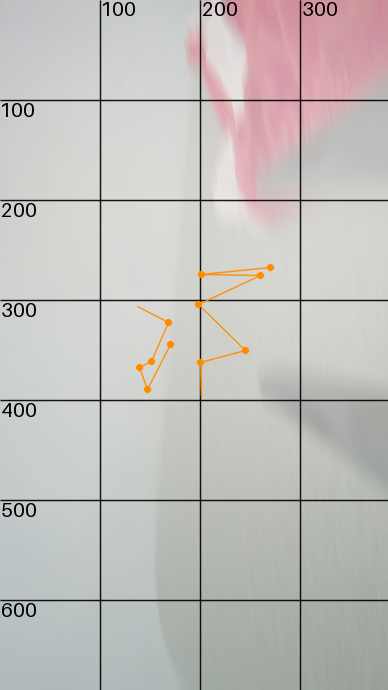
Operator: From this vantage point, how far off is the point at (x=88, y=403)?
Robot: Estimated at 611 mm.
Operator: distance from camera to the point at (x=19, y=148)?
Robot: Around 514 mm.
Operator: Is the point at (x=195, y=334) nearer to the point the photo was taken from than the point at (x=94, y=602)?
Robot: yes
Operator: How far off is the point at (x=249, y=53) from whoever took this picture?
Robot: The point at (x=249, y=53) sits about 279 mm away.
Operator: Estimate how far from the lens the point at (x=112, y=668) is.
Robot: That's 684 mm.
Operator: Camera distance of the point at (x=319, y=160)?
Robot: Looks like 80 mm.
